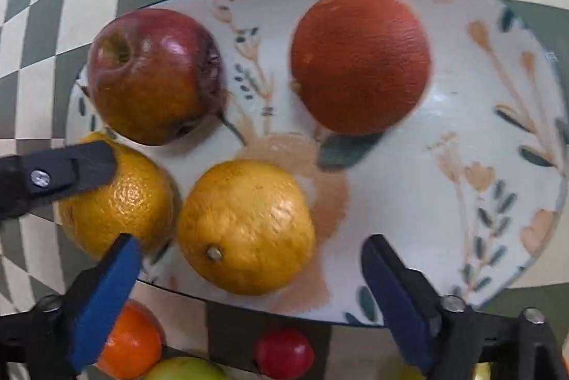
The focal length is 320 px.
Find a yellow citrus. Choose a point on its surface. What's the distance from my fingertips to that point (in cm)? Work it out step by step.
Where the fingertips would meet: pixel (252, 239), depth ≈ 12.9 cm
Yellow citrus: pixel (245, 226), depth ≈ 10.3 cm
Forward = object depth - fingertip depth = 10.3 - 12.9 = -2.6 cm
Right of the fingertips ≈ -0.3 cm
Down from the fingertips ≈ -1.2 cm
Distance = √(forward² + right² + down²) = √((-2.6)² + (-0.3)² + (-1.2)²) = 2.9 cm
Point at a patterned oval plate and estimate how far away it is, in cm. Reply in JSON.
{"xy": [462, 186], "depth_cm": 11.9}
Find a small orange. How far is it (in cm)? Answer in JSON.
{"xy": [132, 347], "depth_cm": 16.4}
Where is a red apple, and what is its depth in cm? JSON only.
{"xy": [153, 62], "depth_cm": 11.8}
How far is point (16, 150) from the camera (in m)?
0.272
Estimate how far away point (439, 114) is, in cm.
12.4
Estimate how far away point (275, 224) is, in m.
0.106
